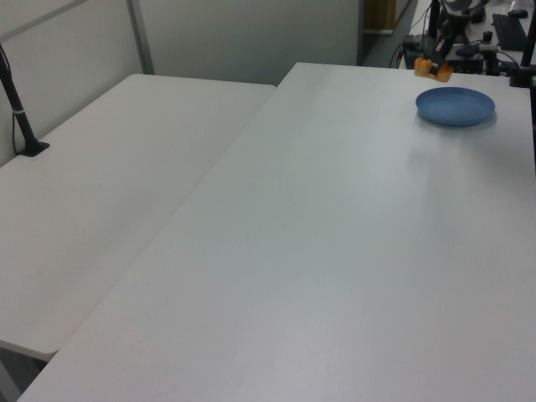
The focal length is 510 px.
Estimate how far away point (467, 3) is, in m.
1.133
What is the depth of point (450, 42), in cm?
133.7
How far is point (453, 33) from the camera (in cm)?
130.7
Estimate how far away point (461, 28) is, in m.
1.298
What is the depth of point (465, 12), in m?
1.260
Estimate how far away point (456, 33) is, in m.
1.306
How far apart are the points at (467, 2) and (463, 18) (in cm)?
16.6
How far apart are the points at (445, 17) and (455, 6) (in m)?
0.151
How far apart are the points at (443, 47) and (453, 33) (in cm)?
4.5
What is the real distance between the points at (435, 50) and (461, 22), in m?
0.089
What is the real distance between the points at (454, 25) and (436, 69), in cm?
13.8
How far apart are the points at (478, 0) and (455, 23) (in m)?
0.157
